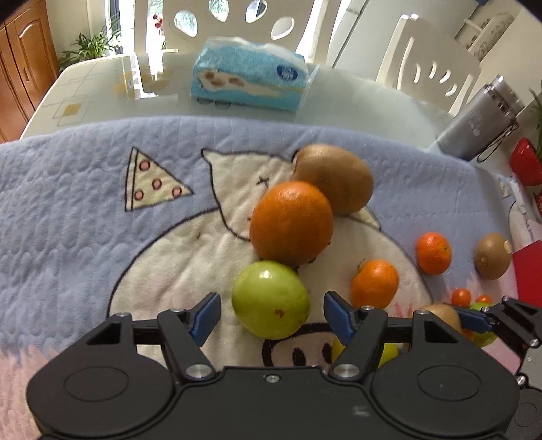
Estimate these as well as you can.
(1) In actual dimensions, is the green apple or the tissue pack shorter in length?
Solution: The green apple.
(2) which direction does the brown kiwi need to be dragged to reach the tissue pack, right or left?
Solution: Left.
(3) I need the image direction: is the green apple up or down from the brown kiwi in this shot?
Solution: Down.
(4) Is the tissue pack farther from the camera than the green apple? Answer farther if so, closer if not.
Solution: Farther.
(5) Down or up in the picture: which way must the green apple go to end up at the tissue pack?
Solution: Up.
